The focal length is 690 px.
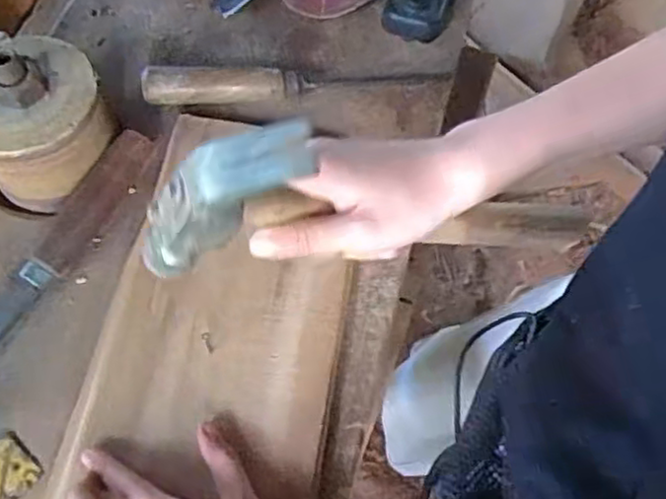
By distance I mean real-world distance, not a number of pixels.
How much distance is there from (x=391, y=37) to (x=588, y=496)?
40.5 centimetres

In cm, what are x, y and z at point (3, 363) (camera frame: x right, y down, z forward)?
(-21.8, 7.5, 44.6)

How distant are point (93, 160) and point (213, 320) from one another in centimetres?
14.7

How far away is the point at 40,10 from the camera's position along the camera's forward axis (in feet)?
1.964

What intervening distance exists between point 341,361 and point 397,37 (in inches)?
11.26

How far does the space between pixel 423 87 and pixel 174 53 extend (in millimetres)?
211

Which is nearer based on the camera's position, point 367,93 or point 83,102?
point 83,102

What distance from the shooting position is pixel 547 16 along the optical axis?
1.432 metres

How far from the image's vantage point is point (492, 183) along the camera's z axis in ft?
1.156

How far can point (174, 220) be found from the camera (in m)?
0.312

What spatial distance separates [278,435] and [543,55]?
125.2 centimetres

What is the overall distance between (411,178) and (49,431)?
0.277 meters

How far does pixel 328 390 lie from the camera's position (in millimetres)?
445

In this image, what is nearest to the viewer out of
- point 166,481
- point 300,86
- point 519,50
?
point 166,481

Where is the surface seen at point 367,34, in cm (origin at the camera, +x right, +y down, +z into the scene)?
(2.9, -18.1, 58.0)

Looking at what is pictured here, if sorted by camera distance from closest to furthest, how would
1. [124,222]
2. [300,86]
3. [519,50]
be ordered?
[124,222], [300,86], [519,50]

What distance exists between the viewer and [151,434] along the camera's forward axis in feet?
1.367

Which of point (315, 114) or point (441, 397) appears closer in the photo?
point (315, 114)

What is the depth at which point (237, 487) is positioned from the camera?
1.278 ft

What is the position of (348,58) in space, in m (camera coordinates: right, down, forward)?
(0.013, -0.159, 0.574)

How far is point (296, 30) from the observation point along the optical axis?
585 mm

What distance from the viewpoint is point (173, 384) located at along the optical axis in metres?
0.429

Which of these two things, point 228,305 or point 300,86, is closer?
point 228,305
